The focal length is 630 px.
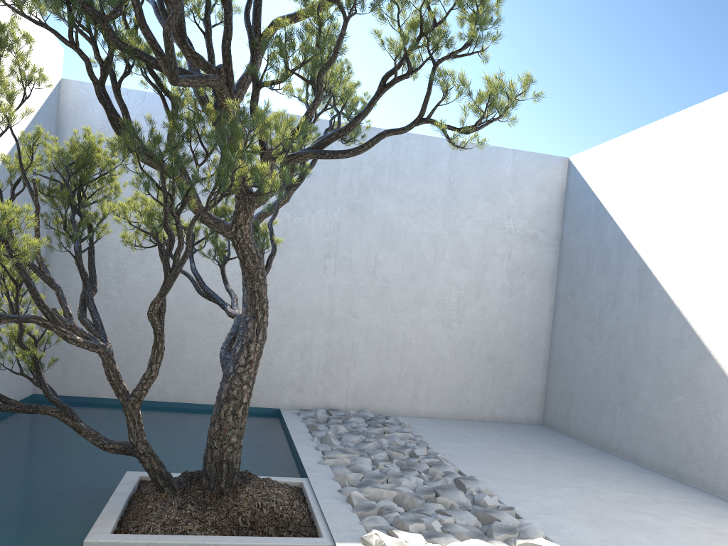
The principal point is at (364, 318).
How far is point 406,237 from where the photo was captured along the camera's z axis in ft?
20.1

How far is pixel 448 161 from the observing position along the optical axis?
20.3 feet

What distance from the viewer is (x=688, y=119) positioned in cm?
474

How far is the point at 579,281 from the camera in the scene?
19.8ft

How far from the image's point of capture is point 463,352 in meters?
6.28

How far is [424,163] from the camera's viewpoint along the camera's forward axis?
6137mm

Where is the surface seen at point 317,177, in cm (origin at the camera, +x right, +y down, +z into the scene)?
(-44, -133, 593)

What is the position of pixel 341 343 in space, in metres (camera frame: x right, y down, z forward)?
(-0.21, 0.24, 6.03)

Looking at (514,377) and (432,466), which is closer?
(432,466)

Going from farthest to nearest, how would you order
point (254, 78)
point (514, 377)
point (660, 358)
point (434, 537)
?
point (514, 377), point (660, 358), point (434, 537), point (254, 78)

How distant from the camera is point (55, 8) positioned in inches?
81.9

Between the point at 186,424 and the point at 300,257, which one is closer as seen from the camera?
the point at 186,424

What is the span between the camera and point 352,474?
12.0ft

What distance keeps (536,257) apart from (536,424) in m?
1.71

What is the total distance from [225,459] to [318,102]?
1.63 meters

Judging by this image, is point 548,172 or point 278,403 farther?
point 548,172

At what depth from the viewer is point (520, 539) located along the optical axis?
2.88m

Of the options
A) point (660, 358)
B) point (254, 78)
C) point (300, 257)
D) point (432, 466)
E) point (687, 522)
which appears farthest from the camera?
point (300, 257)

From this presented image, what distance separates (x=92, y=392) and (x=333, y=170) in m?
2.98

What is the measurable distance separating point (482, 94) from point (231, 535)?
6.62 ft

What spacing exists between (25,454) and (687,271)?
461 cm

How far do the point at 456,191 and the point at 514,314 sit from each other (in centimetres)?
137

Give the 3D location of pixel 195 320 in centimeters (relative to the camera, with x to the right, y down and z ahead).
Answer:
(-154, 2, 575)
